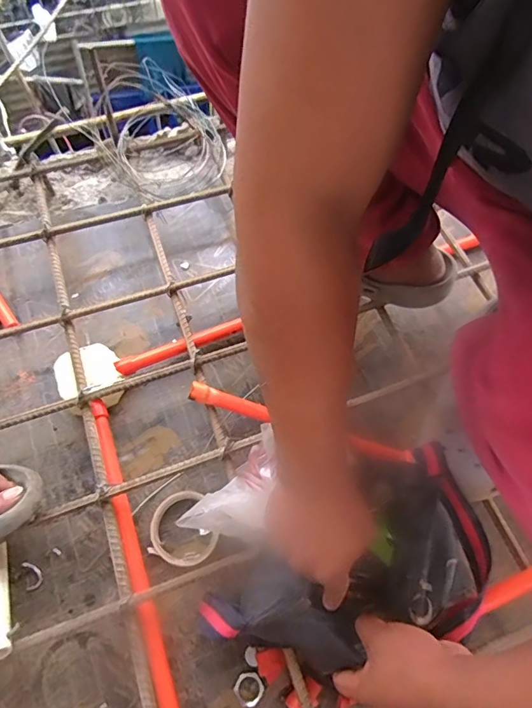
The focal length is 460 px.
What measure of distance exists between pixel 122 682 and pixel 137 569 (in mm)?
130

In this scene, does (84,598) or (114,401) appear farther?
(114,401)

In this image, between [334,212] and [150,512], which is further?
[150,512]

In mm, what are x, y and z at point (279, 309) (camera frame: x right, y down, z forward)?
(9, -30, 313)

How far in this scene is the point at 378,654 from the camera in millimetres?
423

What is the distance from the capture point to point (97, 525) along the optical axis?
1.992 feet

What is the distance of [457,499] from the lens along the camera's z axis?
551 millimetres

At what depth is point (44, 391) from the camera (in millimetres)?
709

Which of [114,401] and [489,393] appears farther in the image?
[114,401]

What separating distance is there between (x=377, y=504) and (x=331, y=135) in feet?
1.292

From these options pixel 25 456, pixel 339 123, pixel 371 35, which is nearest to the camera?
pixel 371 35

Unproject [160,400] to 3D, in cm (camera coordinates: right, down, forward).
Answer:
(-15.7, 6.9, 69.0)

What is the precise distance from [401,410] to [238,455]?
0.263 meters

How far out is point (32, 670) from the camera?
53.6cm

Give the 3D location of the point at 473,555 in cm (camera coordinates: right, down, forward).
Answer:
(23.6, 22.8, 52.6)

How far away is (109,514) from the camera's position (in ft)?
1.864

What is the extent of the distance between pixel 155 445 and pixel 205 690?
0.300 metres

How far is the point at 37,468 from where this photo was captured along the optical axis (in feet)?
2.098

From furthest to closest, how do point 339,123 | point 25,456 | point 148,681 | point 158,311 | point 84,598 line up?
point 158,311, point 25,456, point 84,598, point 148,681, point 339,123

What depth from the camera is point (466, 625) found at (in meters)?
0.491

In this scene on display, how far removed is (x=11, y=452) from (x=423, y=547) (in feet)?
1.806

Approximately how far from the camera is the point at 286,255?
295 millimetres

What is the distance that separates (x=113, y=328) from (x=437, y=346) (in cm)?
52.5
